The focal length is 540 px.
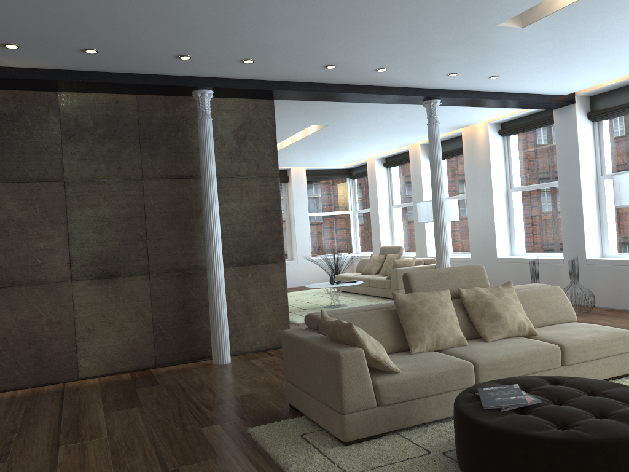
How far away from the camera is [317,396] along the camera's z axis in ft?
11.6

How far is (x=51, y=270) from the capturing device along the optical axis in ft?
17.7

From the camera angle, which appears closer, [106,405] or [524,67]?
[106,405]

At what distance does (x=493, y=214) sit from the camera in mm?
9390

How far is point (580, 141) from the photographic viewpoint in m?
7.75

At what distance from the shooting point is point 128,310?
5.67 m

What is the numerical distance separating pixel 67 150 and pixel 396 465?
4401 mm

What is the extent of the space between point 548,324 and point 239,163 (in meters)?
3.61

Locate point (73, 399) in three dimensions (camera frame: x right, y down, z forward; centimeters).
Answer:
(-213, 144, 480)

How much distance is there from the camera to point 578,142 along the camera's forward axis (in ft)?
25.4

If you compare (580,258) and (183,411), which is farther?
(580,258)

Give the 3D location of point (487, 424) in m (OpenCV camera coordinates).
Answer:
(0.81, 0.88, 2.55)

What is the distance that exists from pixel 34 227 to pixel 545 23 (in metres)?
5.12

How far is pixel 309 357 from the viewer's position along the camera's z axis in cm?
363

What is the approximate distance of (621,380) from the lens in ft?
13.7

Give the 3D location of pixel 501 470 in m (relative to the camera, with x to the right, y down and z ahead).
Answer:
(0.85, 1.06, 2.47)

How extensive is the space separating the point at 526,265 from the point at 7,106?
7.49 m

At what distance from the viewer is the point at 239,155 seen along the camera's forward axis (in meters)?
6.19

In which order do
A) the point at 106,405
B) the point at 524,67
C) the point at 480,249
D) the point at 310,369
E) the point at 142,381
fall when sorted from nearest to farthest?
the point at 310,369, the point at 106,405, the point at 142,381, the point at 524,67, the point at 480,249

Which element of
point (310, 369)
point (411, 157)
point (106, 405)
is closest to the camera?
point (310, 369)

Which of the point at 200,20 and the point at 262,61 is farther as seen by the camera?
the point at 262,61

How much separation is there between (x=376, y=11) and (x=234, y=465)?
11.2 ft

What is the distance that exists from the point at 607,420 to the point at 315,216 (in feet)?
39.3
